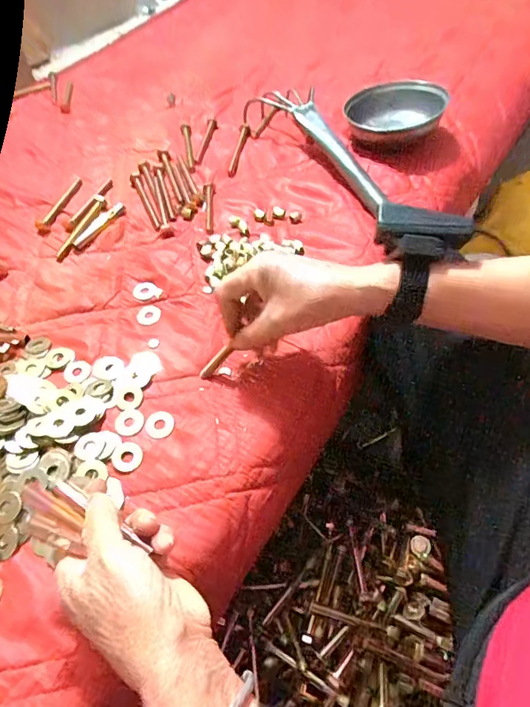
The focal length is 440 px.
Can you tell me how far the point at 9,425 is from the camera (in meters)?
0.38

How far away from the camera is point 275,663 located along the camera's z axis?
499mm

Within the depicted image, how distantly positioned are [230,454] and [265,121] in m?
0.52

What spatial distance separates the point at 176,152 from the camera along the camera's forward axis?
62.4cm

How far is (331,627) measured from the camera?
51.0cm

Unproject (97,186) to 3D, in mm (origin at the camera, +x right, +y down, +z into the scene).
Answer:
(-225, -224, 595)

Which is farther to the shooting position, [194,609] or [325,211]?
[325,211]

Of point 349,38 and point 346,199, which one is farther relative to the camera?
point 349,38

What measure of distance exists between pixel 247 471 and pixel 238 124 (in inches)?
20.53

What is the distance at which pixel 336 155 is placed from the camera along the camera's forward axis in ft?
1.84

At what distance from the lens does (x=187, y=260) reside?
511 mm

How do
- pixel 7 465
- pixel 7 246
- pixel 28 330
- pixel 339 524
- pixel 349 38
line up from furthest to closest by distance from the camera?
pixel 349 38, pixel 339 524, pixel 7 246, pixel 28 330, pixel 7 465

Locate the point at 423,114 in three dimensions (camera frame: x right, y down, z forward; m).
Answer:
(0.232, -0.351, 0.650)

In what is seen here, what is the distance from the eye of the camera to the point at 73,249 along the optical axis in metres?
0.53

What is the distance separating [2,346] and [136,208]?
0.788 ft

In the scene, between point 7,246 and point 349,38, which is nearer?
point 7,246

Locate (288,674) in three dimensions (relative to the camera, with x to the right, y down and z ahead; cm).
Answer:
(2.7, 35.9, 49.6)

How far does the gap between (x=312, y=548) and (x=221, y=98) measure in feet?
2.29

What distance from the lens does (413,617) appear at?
20.64 inches

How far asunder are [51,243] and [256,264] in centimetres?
31.0

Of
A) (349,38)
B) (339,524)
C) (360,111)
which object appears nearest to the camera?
(339,524)

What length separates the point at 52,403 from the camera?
39.4 cm

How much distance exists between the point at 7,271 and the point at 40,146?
27.1 cm
